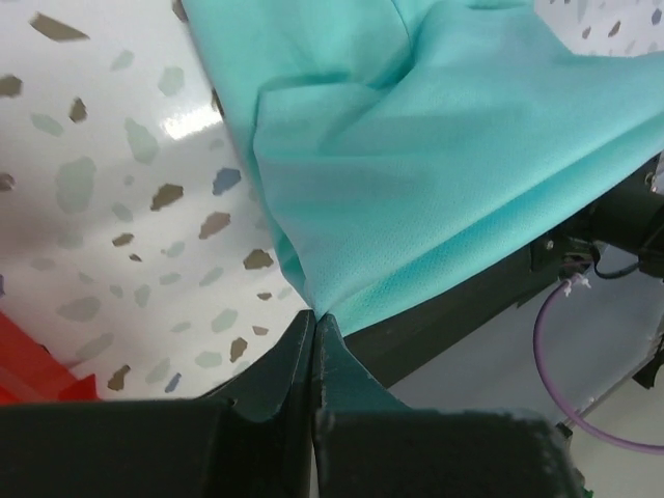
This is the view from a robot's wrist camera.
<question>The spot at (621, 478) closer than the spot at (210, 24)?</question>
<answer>no</answer>
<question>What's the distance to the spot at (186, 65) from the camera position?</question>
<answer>Its depth is about 7.4 inches.</answer>
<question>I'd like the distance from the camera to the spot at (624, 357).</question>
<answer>Its depth is about 29.5 inches.</answer>
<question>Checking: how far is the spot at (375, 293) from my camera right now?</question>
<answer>6.0 inches or so.</answer>
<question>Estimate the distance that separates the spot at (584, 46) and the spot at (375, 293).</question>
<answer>I'd say 12.3 inches.</answer>
